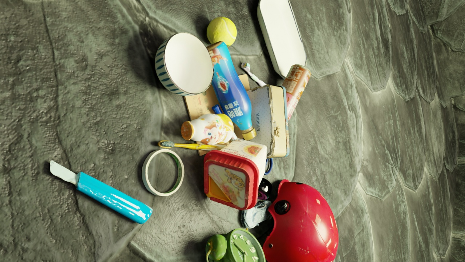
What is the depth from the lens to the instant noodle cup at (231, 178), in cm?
68.7
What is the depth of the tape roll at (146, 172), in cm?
61.4
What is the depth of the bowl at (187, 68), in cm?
63.3
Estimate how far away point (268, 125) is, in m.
0.75
